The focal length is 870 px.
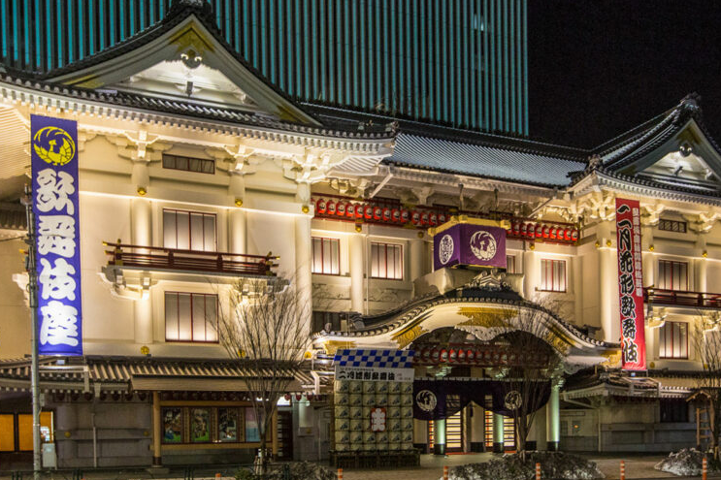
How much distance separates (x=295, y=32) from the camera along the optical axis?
241ft

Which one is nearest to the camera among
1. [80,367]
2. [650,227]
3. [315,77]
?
[80,367]

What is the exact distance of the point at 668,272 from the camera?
39.8 metres

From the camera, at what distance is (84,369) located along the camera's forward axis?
26.9 m

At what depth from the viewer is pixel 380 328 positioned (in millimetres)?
30443

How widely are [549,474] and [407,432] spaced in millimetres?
6494

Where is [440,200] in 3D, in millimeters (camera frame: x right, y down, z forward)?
(3426, -1710, 37208)

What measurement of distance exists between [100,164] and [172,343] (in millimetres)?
6491

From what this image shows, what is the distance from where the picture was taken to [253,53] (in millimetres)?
71400

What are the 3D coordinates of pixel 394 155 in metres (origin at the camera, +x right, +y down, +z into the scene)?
(1.42, -3.50, 36.02)

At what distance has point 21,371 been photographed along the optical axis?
87.5 feet

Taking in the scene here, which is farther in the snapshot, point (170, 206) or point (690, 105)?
point (690, 105)

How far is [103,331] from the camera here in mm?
28663

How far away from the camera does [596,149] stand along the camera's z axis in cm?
4457

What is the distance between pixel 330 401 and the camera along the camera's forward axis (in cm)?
3154

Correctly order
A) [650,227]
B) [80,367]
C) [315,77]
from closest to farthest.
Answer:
1. [80,367]
2. [650,227]
3. [315,77]

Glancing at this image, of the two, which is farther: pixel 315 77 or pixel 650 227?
pixel 315 77

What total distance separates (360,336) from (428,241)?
7432 mm

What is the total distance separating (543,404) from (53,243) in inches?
795

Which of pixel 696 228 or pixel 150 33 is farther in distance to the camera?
pixel 696 228

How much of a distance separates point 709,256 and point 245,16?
44.3 m

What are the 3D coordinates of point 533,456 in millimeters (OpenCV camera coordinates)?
(5378, 6737, 26754)

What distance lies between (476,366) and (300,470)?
1233 cm
